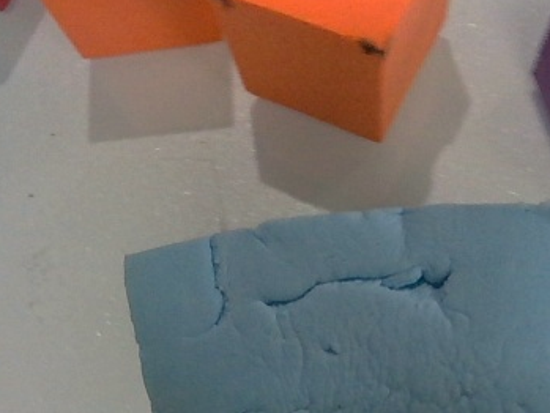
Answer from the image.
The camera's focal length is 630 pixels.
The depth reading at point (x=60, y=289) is 24cm.
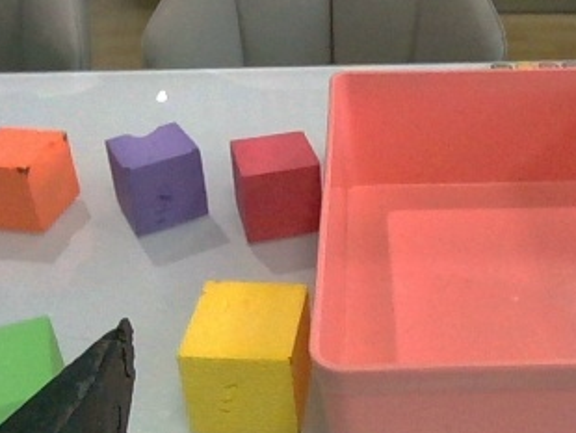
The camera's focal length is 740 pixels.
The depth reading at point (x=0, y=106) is 82cm.
